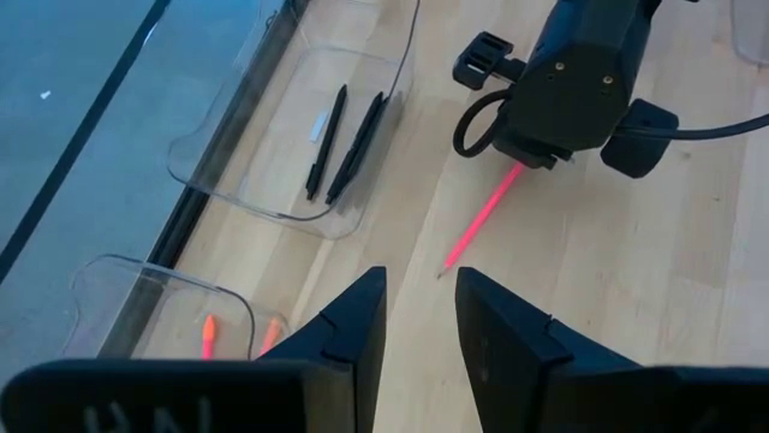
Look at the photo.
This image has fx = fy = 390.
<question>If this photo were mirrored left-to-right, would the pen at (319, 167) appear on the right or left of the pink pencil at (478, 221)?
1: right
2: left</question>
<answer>1</answer>
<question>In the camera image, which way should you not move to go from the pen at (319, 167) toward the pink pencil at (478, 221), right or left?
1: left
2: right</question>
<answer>1</answer>
